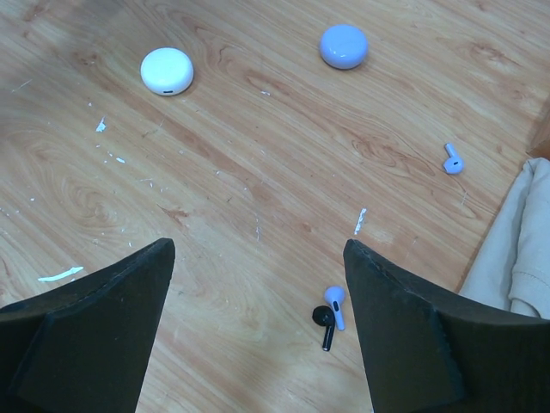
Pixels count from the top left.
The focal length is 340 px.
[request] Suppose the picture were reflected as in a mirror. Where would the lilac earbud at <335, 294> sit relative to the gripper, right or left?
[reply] Left
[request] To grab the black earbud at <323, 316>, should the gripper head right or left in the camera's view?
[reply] Right
